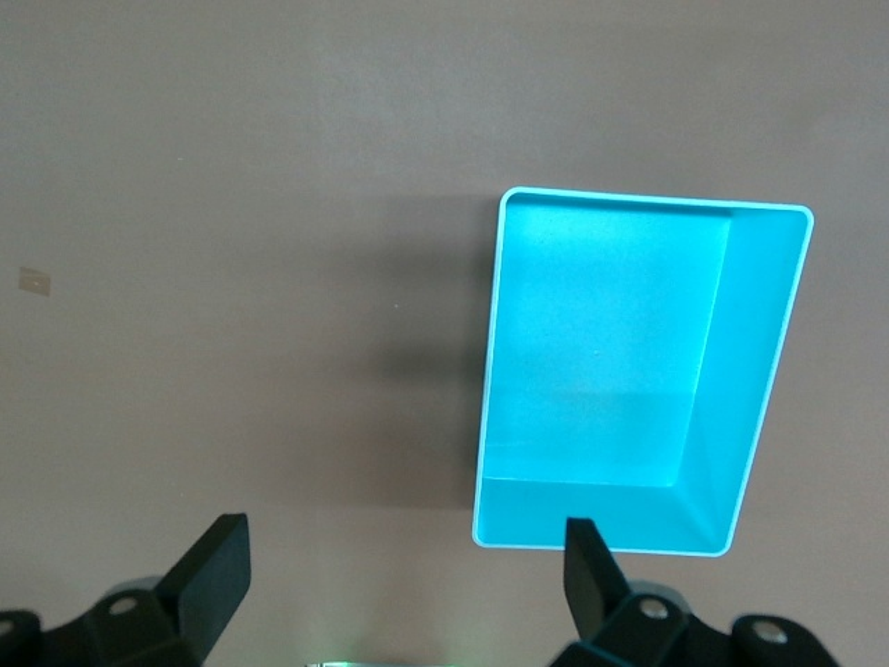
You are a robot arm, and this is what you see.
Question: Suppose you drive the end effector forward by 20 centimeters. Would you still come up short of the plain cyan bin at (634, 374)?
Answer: Yep.

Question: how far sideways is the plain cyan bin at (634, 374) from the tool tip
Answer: 21 centimeters right.

